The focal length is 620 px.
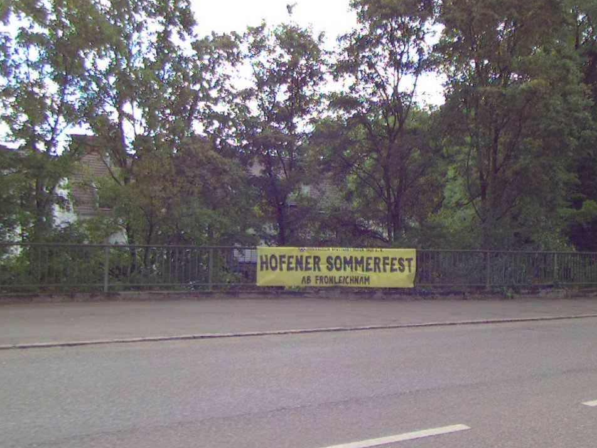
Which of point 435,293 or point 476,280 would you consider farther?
point 476,280

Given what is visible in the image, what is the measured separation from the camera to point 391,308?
11969 millimetres

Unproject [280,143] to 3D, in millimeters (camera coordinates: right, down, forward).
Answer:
(-548, -2374, 19043)

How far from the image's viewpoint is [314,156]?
66.0 ft

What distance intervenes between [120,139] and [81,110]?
13.4ft

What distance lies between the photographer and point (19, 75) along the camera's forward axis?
16.8 meters

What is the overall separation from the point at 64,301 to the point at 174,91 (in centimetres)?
707

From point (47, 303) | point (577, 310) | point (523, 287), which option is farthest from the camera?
point (523, 287)

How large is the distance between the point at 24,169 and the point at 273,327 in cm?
789

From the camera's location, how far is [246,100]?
1900 centimetres

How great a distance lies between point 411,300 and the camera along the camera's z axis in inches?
527

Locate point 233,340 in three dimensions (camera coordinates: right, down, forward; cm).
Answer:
(-85, 146, 805)

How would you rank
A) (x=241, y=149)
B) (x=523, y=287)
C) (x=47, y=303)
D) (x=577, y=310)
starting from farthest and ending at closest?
(x=241, y=149)
(x=523, y=287)
(x=577, y=310)
(x=47, y=303)

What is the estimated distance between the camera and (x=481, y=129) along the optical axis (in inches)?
753

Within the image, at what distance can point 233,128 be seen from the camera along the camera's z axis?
730 inches

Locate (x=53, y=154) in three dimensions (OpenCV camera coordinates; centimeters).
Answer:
(-556, -150, 1410)

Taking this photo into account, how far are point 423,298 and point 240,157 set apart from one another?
7.55 metres

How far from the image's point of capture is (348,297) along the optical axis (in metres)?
13.7

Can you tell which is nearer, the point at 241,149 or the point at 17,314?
the point at 17,314

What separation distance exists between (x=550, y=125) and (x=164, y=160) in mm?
9491

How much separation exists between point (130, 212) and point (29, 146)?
4395 millimetres

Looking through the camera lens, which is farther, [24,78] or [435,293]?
[24,78]

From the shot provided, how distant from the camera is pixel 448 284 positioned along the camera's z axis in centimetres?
1561
